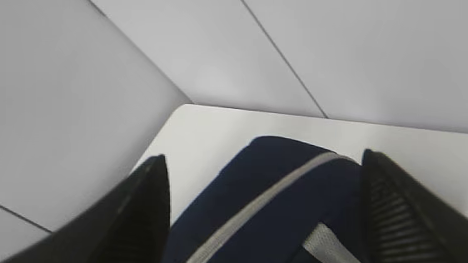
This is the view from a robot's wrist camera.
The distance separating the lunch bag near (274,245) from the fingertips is 181mm.
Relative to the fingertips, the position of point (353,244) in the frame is lower.
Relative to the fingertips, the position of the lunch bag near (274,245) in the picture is lower.
